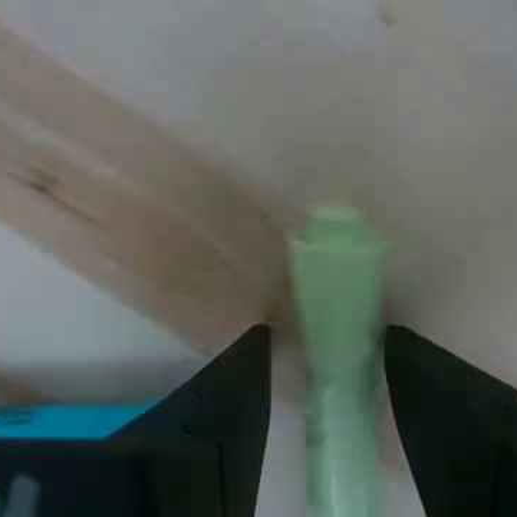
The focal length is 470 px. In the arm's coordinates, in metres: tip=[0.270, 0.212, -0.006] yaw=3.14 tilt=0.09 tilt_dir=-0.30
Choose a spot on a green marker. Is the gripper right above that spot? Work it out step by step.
Green marker: at (333, 309)
Spot straight below the gripper: (332, 340)
Offset right in the image ≈ 0.000 m
Offset up in the image ≈ 0.008 m
Image right, in the arm's axes = (cos(yaw), sin(yaw)) = (cos(3.14), sin(3.14)) = (-1.000, 0.002)
Image up, in the arm's axes = (-sin(yaw), cos(yaw)) = (-0.002, -1.000)
Move = offset right · image right + offset up · image up = 0.000 · (-1.000, 0.002) + 0.008 · (-0.002, -1.000) = (0.000, -0.008) m
Target = tip + move = (0.270, 0.212) + (0.000, -0.008) = (0.270, 0.204) m
Length of the move = √(0.000² + (-0.008)²) = 0.008 m
Lined up (within 0.02 m)? 0.008 < 0.02, so yes
